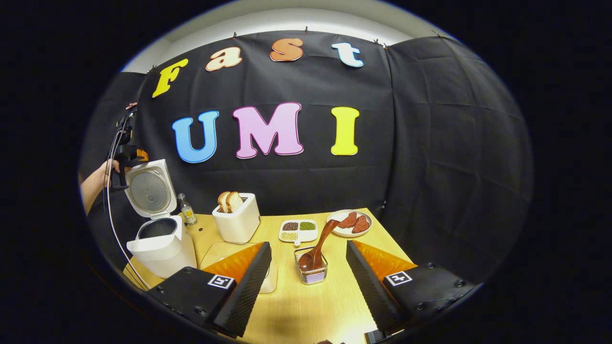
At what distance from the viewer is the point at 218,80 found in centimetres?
56.1

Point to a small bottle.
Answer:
[186,209]

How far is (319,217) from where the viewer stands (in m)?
0.700

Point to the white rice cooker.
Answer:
(160, 243)

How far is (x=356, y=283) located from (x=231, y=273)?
1.301ft

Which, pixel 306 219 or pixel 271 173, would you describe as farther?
pixel 271 173

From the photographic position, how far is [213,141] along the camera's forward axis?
2.190 feet

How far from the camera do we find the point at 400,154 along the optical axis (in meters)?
0.823

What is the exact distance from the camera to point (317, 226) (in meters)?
0.611

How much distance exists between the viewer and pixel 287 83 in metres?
0.655

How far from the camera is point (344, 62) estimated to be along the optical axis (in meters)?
0.655

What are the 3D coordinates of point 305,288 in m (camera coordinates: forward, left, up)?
(0.308, 0.006, -0.348)

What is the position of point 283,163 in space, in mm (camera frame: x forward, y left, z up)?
(778, 122, 75)

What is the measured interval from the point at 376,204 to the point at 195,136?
1213 mm

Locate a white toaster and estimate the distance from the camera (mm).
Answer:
(237, 222), 480 mm

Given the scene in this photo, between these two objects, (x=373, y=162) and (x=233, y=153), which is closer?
(x=233, y=153)

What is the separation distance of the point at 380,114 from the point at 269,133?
26.32 inches

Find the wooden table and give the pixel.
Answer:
[311, 310]

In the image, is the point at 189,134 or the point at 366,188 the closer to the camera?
the point at 189,134

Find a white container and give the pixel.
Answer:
(267,275)

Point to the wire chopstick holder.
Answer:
[313, 274]

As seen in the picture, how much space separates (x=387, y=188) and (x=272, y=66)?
112.3 cm

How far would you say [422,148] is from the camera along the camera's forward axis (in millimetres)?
667
